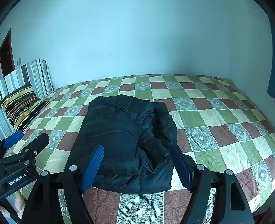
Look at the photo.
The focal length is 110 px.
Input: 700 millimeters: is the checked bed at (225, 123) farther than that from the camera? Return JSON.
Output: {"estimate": false}
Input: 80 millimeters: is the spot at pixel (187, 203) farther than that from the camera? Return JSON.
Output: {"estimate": true}
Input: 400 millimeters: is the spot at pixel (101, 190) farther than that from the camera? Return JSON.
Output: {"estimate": false}
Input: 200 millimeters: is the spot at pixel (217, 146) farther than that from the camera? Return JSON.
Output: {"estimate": true}
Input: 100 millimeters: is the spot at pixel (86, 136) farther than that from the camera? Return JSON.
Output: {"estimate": true}
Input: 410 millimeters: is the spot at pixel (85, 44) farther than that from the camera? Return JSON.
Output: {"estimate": true}
